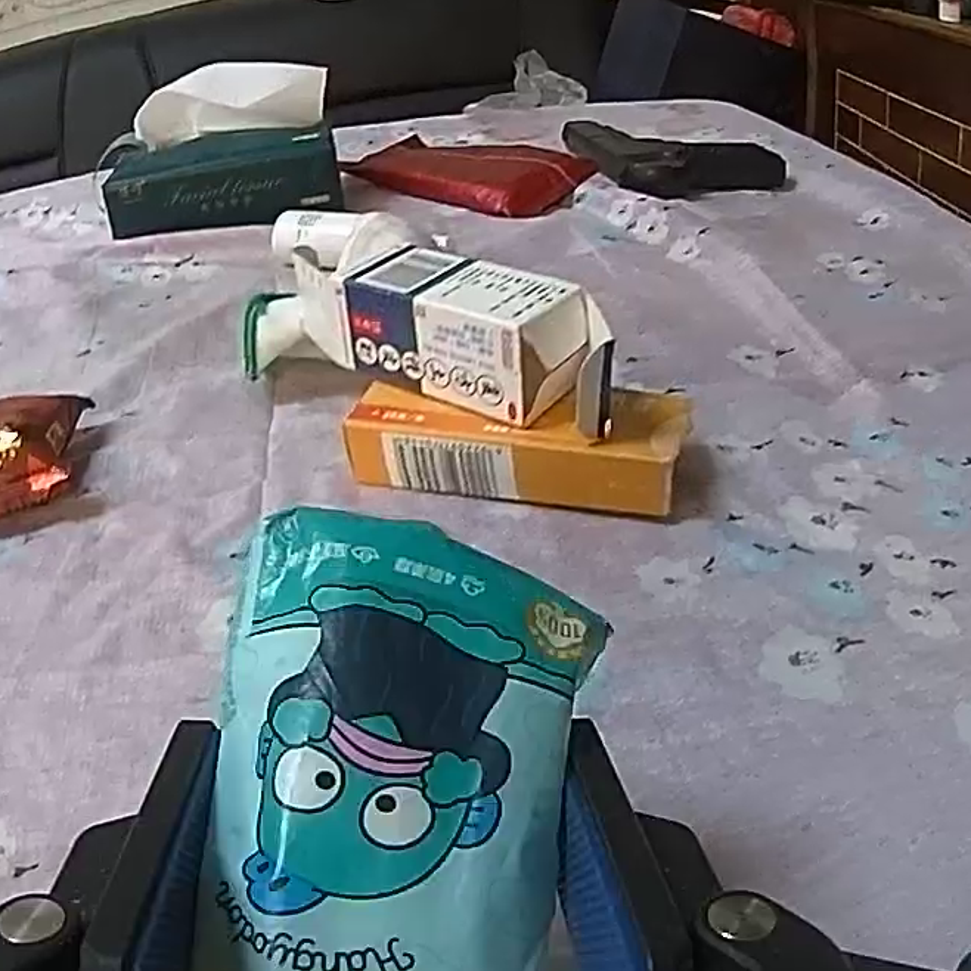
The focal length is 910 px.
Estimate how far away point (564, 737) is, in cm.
10.9
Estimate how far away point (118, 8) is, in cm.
154.1
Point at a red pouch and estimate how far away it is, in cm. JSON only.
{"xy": [475, 171], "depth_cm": 53.9}
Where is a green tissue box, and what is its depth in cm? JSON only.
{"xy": [217, 179], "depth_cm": 50.8}
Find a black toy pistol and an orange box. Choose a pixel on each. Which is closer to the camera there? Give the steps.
Black toy pistol: pixel (675, 164), depth ≈ 51.3 cm
Orange box: pixel (512, 452), depth ≈ 26.2 cm
Compare the depths: 26.2 < 51.3
Closer: orange box
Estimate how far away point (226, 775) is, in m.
0.10
